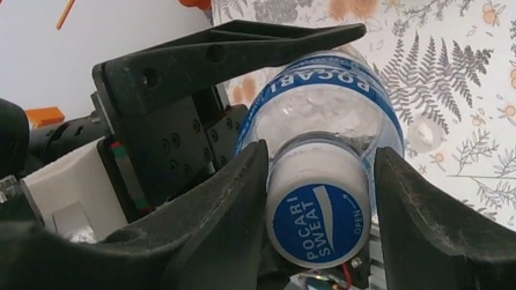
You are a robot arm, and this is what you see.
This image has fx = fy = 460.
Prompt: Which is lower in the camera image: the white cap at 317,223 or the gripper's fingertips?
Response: the white cap at 317,223

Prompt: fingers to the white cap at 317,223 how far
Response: approx. 3 centimetres

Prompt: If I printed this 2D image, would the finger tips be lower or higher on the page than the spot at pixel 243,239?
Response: higher

